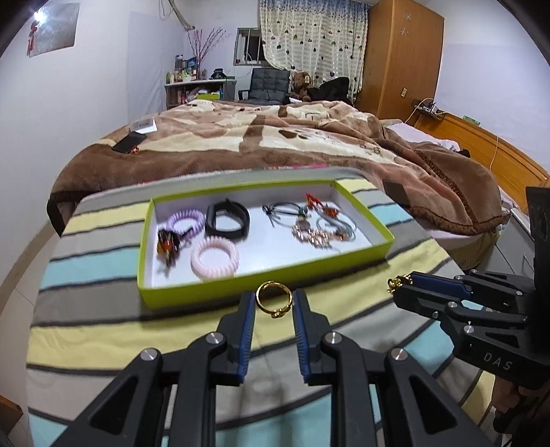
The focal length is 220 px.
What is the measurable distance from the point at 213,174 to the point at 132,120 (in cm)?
187.8

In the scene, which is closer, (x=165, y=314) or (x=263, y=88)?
(x=165, y=314)

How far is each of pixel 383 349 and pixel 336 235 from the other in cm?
15.6

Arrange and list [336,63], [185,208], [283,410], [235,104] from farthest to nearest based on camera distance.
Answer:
[336,63]
[235,104]
[185,208]
[283,410]

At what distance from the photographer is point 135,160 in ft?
1.837

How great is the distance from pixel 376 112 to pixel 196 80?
1915 millimetres

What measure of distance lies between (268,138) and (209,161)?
33.2 centimetres

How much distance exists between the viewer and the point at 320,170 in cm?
44.2

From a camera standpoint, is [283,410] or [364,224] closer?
[283,410]

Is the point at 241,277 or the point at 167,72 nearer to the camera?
the point at 241,277

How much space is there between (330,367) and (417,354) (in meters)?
0.163

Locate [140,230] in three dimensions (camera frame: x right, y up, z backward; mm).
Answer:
(-176, -6, -248)

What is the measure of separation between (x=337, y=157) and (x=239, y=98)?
1850 millimetres

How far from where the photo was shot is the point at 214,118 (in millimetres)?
950

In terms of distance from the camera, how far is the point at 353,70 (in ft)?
6.407

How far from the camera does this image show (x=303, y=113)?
3.995 feet

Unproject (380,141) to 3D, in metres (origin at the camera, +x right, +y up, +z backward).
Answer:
(0.575, 0.458, -1.046)

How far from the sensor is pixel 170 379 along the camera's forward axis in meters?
0.059

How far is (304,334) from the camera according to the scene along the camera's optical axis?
8.1cm

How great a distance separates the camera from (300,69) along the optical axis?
6.813 feet

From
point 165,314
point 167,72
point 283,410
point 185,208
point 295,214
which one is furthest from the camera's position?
point 167,72

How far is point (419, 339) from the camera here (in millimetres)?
163

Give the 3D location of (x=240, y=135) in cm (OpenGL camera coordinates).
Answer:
(-13.3, 34.2, -79.6)
